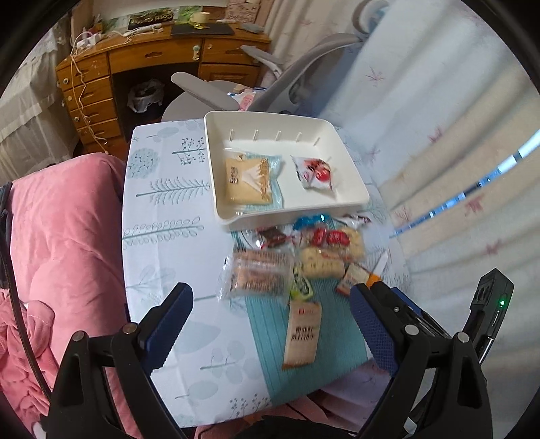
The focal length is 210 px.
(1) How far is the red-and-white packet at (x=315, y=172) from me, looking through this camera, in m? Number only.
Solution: 0.44
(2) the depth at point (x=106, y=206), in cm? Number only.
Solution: 49
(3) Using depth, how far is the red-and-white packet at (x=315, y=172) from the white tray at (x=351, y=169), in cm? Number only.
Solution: 9
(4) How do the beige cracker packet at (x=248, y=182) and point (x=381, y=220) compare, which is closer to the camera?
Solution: beige cracker packet at (x=248, y=182)
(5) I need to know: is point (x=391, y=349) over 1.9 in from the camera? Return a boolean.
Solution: True
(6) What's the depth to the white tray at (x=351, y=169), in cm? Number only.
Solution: 45
